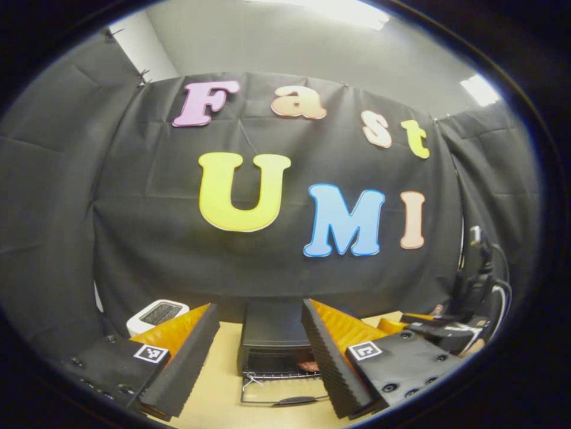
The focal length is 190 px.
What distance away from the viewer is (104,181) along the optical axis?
1.809ft

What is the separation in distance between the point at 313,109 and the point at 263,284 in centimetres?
90.8

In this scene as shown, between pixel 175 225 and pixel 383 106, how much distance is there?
130.8cm

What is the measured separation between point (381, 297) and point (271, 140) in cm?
97.5

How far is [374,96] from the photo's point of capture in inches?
33.49

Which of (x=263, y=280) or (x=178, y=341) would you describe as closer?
(x=178, y=341)

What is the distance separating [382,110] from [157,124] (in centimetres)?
121.4

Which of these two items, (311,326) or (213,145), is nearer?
(311,326)

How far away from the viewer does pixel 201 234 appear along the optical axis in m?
0.659

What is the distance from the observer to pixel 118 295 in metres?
0.539

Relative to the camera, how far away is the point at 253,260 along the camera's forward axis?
68.6 centimetres

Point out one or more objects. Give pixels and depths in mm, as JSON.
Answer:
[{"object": "oven", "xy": [274, 342], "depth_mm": 342}]

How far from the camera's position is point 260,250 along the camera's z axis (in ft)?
2.274

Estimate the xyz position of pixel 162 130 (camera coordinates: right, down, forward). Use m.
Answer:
(-0.546, -0.453, 0.662)

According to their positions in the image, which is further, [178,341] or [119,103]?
[119,103]

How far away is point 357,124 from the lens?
81.3 cm

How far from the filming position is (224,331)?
1.924ft

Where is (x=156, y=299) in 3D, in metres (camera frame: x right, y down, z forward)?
(-0.535, 0.418, 0.600)
